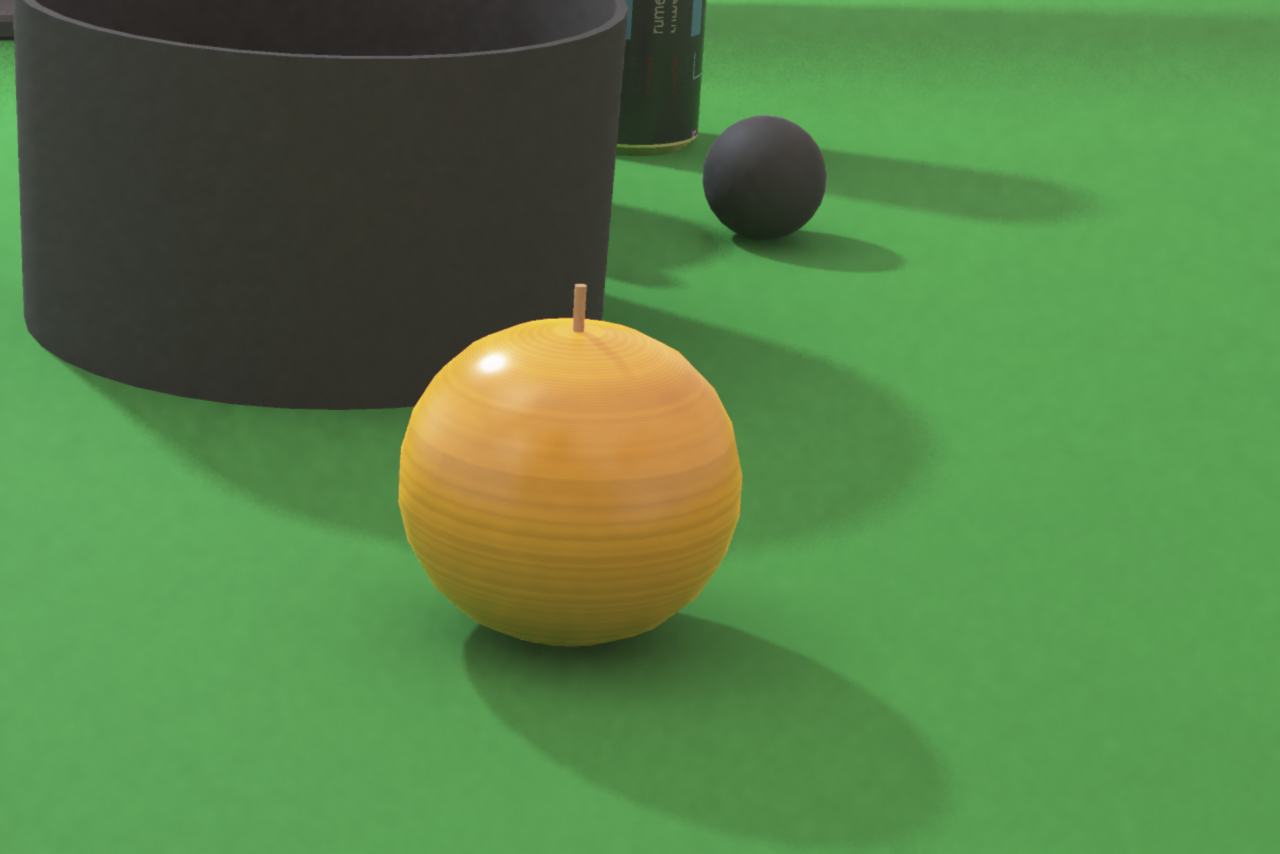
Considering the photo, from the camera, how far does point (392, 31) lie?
3.149 ft

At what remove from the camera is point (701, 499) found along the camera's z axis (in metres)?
0.663

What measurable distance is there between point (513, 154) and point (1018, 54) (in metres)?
0.525

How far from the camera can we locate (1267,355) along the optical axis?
3.033ft

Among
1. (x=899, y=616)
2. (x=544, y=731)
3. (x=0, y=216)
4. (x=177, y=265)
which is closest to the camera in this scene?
(x=544, y=731)

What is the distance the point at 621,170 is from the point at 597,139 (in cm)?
22.9

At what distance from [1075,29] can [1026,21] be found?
2.3 cm

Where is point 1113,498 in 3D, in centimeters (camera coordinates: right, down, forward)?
(12.0, 1.8, 79.9)

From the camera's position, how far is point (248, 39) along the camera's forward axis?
95.6 cm

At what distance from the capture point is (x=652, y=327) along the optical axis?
915 millimetres

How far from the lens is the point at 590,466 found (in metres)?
0.651

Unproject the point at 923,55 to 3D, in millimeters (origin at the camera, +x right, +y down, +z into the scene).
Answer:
(117, -153, 1295)

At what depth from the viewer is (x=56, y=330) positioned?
2.806 ft

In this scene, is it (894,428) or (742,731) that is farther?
(894,428)

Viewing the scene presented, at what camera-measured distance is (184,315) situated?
2.703 feet

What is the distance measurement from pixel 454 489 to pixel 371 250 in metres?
0.171

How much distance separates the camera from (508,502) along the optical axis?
0.652 meters

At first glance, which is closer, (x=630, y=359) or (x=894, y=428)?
(x=630, y=359)

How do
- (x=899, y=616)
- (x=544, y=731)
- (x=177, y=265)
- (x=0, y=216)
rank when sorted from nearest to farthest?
(x=544, y=731) → (x=899, y=616) → (x=177, y=265) → (x=0, y=216)

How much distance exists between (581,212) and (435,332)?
0.058 metres

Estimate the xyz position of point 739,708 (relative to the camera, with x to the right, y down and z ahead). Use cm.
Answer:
(2.1, 5.9, 66.3)

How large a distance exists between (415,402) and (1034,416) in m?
0.169
